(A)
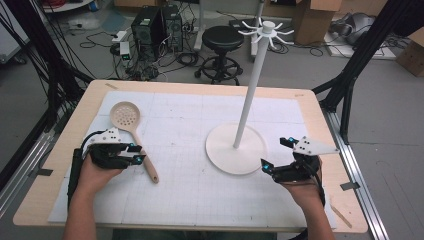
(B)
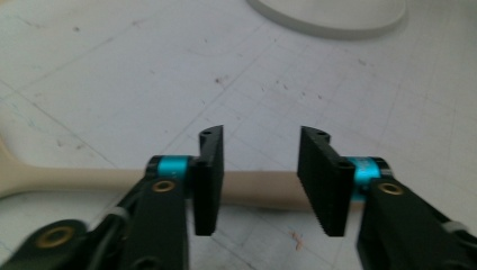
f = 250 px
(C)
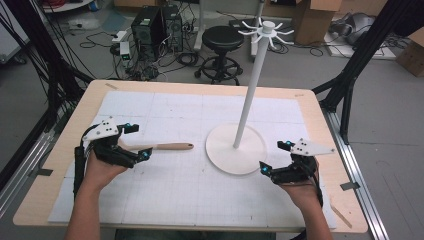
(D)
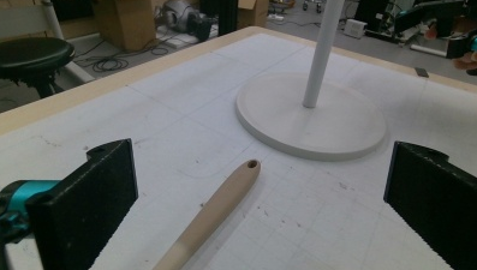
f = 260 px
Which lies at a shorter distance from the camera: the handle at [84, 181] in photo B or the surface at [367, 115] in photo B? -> Looks like the handle at [84, 181] in photo B.
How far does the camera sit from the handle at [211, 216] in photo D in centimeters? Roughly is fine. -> 21cm from the camera.
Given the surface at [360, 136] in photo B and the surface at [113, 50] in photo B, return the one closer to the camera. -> The surface at [360, 136] in photo B is nearer the lens.
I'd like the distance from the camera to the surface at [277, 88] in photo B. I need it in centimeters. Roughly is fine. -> I'd say 21cm.
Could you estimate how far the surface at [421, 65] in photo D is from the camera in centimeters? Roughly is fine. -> Somewhere near 222cm.
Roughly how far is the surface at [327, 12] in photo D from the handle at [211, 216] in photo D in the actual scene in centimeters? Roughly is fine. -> 26cm
